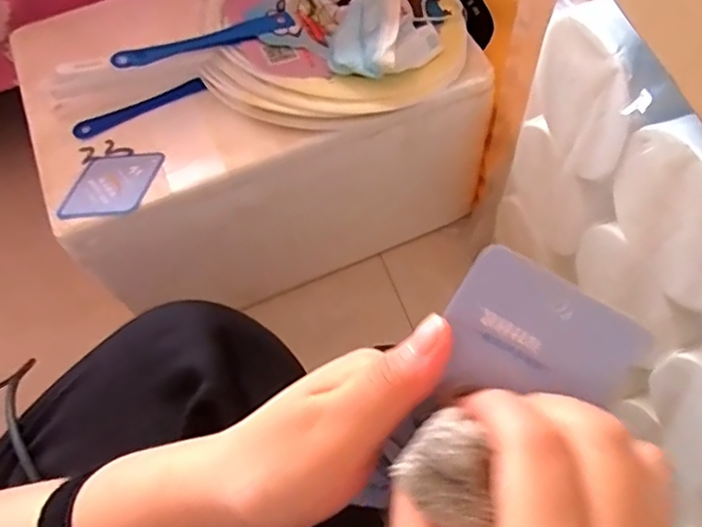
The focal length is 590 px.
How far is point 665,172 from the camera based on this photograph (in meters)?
0.293

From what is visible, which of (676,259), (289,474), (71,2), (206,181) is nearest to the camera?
(289,474)

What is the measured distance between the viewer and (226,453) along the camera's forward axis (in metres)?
0.211

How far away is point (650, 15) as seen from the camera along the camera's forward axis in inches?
10.46

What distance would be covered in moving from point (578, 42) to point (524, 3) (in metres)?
0.110

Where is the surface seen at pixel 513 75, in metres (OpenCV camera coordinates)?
(0.126, -0.145, 0.456)

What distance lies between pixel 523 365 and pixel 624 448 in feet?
0.140

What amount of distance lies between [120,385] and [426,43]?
1.077ft

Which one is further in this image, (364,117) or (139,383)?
(364,117)

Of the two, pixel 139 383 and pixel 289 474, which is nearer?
pixel 289 474

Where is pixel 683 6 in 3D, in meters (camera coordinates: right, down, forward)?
(0.150, -0.115, 0.264)

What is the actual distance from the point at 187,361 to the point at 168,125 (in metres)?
0.239

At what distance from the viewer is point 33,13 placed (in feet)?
1.868

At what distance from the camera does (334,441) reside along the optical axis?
0.626ft

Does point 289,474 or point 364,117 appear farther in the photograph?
point 364,117

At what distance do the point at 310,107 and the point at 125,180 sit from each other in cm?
15.0

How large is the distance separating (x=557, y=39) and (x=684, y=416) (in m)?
0.237

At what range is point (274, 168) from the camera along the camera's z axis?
471mm

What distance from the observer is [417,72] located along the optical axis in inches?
18.32

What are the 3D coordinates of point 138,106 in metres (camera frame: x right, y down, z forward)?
(-0.173, -0.127, 0.499)

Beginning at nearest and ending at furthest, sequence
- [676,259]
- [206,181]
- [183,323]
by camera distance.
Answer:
[676,259], [183,323], [206,181]

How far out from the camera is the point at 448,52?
478mm

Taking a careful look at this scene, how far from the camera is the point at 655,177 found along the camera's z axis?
30.3cm
